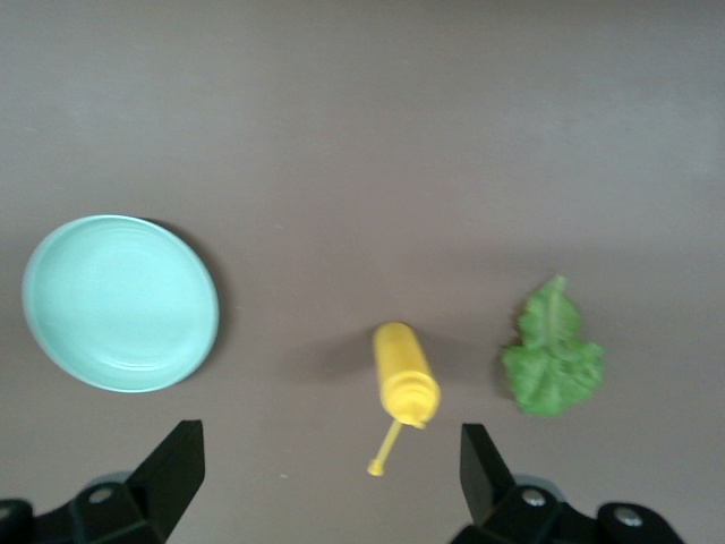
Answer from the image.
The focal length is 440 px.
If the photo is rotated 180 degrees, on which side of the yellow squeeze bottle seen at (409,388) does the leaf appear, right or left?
Left.
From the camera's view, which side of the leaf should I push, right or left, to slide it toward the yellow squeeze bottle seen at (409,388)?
Right.
